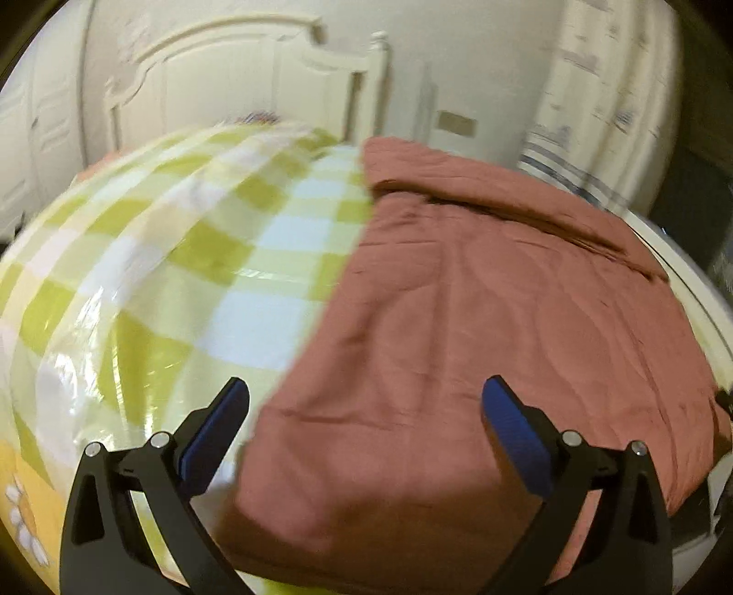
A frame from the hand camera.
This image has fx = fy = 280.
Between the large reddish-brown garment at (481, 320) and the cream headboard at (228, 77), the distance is 123 centimetres.
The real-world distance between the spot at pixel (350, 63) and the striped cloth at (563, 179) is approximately 84 centimetres.
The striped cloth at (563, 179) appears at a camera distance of 70 centimetres.
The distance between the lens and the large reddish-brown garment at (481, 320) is 16 centimetres.
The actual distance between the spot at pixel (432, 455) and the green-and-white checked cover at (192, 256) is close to 19 centimetres.
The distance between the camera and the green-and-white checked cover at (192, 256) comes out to 17 centimetres.
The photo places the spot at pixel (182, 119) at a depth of 85 centimetres.
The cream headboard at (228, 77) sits 75 centimetres from the camera.
